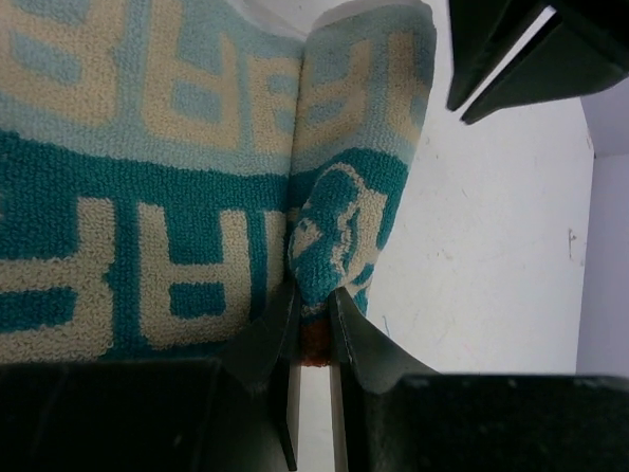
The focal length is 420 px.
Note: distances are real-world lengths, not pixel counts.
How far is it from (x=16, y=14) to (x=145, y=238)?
0.06 metres

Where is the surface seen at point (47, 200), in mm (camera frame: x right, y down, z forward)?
(-62, -8, 96)

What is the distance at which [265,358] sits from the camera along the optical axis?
0.08 metres

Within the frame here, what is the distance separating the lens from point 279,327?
10.0 centimetres

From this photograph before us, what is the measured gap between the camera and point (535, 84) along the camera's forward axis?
0.12m

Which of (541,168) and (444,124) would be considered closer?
(444,124)

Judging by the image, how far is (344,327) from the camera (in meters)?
0.10

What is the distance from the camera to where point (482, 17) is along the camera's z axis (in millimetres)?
116

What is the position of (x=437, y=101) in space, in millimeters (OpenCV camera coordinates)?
(87, -96, 295)

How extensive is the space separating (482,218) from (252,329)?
0.963 feet

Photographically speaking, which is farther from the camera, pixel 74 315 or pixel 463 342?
pixel 463 342

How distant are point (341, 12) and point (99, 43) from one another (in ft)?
0.34

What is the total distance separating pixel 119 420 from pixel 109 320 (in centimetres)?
8.0

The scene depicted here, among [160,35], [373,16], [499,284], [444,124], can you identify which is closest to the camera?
[160,35]

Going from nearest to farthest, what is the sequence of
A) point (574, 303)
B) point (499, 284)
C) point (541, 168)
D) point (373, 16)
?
point (373, 16)
point (499, 284)
point (541, 168)
point (574, 303)

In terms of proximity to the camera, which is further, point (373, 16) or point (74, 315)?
point (373, 16)

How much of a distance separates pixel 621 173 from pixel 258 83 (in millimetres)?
827

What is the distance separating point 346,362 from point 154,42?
0.10 m

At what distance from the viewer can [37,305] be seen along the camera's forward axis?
0.09 meters

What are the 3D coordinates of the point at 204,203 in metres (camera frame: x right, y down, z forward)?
(-0.033, -0.010, 0.126)

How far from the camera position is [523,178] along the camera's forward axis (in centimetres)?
43.1

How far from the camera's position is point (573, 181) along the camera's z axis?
23.53 inches

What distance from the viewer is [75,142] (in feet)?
0.34
